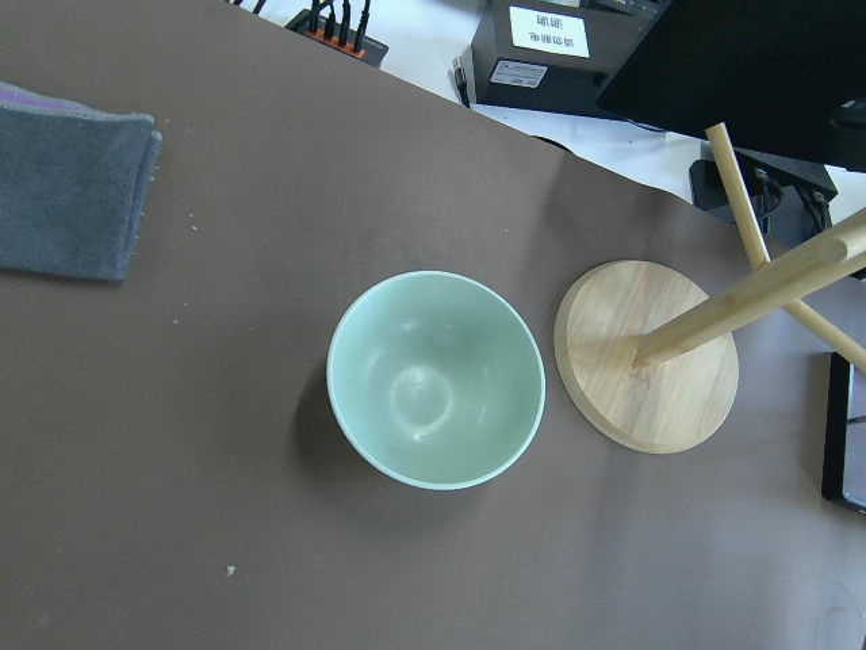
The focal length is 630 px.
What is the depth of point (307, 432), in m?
0.398
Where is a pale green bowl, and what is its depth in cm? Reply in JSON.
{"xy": [437, 371], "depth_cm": 42.0}
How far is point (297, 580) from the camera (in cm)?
36.9
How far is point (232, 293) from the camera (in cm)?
41.7
